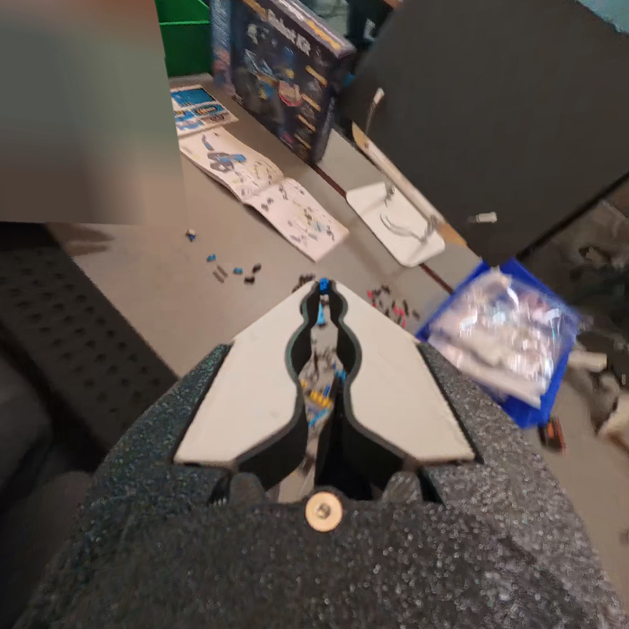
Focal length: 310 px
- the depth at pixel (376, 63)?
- 54.0 centimeters
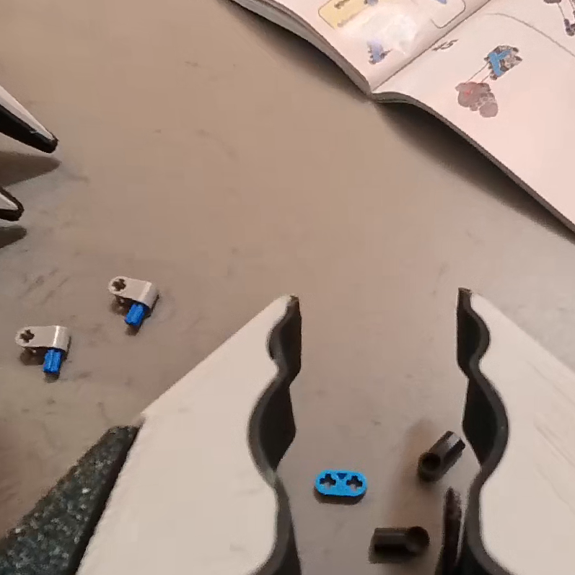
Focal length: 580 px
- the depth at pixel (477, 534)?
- 6.8 centimeters
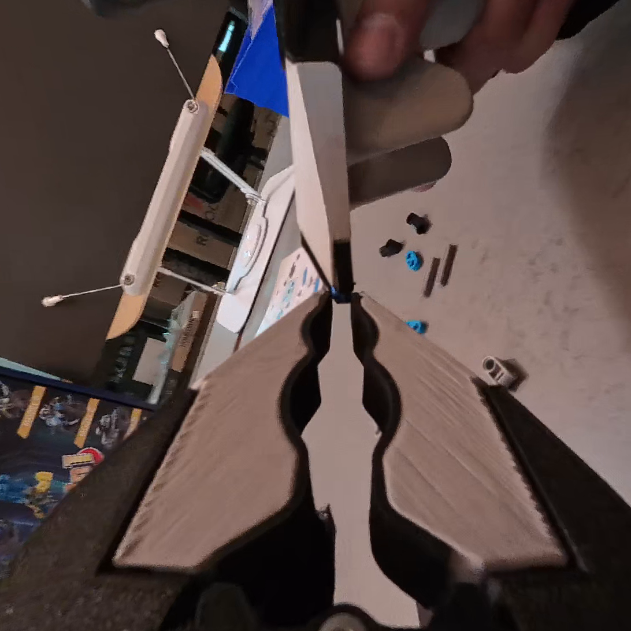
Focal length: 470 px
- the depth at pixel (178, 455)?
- 8.0 centimeters
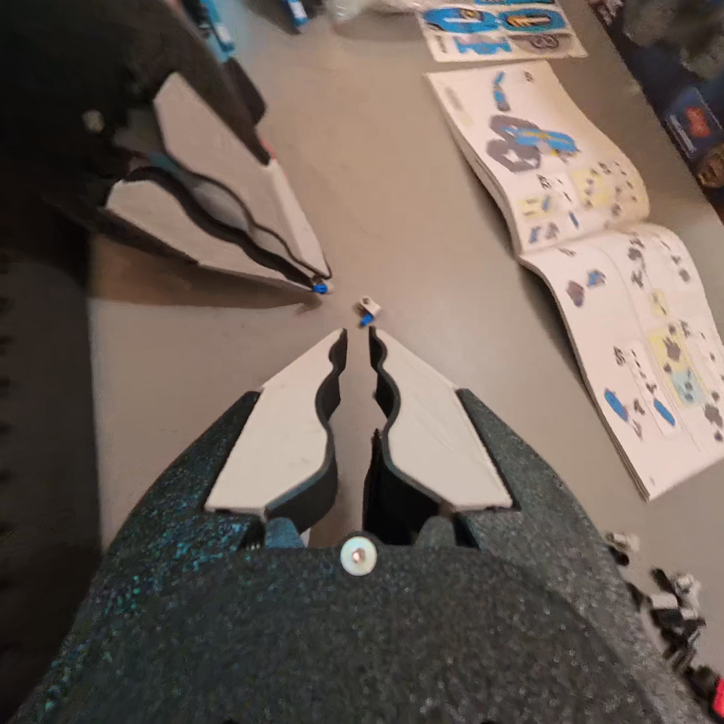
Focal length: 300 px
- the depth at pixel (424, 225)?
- 22.6 centimeters
